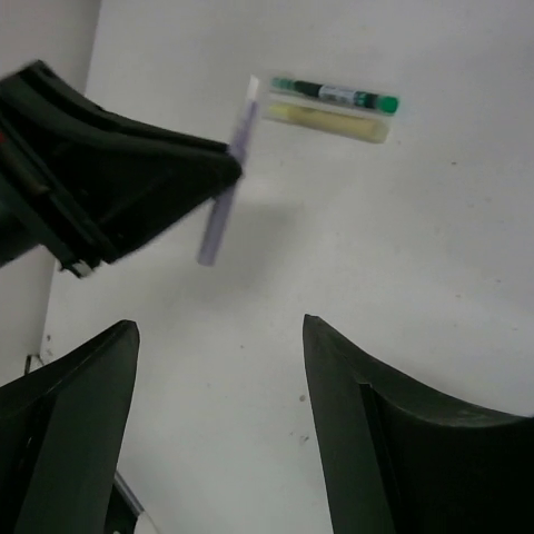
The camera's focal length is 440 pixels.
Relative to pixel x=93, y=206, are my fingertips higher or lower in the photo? lower
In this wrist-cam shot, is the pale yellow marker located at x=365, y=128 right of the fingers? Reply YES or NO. YES
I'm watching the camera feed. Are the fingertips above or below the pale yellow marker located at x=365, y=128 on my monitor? below
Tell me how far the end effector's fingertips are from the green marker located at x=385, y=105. approx. 0.191m
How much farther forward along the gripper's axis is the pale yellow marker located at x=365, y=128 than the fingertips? approx. 0.165m
